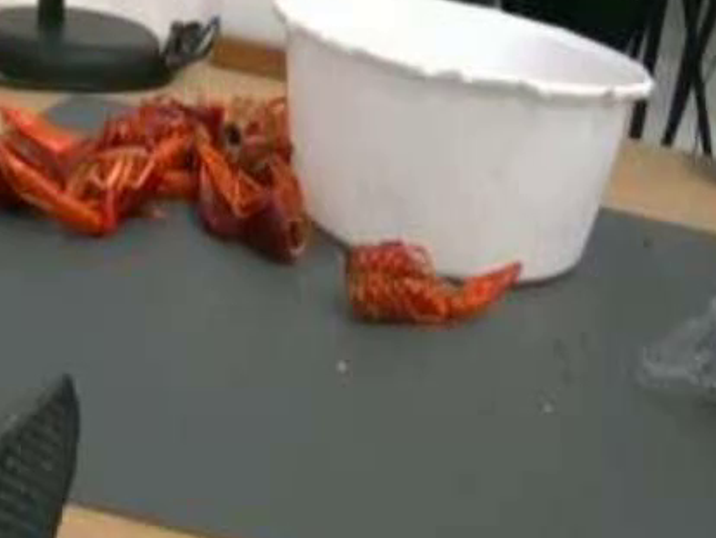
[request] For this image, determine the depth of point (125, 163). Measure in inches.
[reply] 17.7
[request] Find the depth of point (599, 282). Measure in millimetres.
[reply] 498
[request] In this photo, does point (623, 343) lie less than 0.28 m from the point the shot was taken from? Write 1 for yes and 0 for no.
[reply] 0
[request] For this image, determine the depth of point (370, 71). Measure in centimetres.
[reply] 42.7
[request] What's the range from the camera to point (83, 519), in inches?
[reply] 10.4
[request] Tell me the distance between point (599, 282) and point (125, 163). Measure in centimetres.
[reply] 27.4
